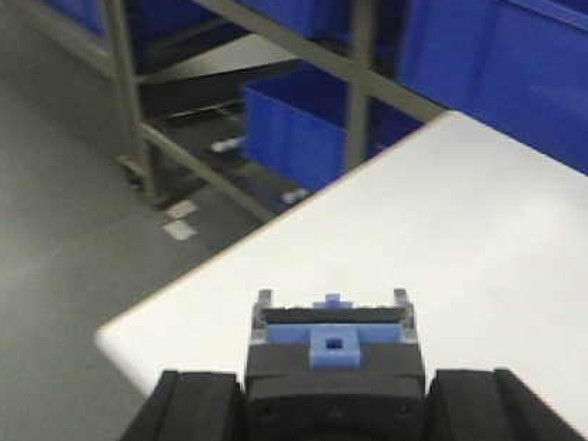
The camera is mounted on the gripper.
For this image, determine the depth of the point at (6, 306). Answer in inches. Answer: The distance between the lens and the point at (6, 306) is 63.5 in.
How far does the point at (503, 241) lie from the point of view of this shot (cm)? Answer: In camera coordinates, the point at (503, 241) has a depth of 66.5 cm.
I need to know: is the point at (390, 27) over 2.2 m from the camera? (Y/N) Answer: N
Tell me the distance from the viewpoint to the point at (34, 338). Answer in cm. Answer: The distance from the camera to the point at (34, 338) is 154.3 cm.
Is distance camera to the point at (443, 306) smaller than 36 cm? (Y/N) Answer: N
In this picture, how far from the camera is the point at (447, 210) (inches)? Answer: The point at (447, 210) sits 27.6 in from the camera.
